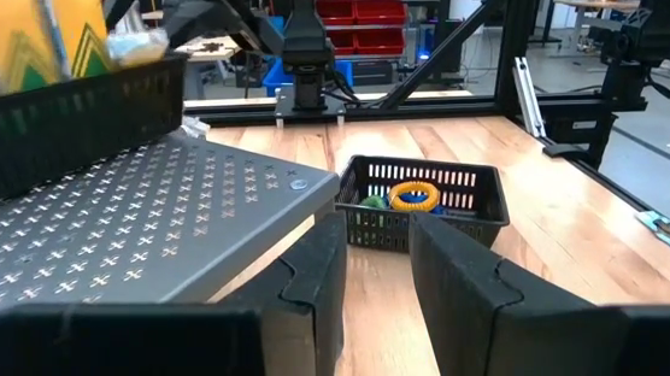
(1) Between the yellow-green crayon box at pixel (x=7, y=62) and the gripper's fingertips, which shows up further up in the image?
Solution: the yellow-green crayon box at pixel (x=7, y=62)
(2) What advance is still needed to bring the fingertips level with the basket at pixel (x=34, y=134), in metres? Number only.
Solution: 0.106
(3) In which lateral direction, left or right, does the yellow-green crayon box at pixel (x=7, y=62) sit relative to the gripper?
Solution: left
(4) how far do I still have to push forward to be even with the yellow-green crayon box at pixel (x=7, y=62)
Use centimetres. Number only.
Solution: 10.6
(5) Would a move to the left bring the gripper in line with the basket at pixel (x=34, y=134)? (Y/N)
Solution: Y
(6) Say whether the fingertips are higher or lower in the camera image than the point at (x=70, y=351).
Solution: higher
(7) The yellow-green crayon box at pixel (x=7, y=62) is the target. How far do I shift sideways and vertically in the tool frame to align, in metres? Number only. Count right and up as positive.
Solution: (-0.183, 0.036)
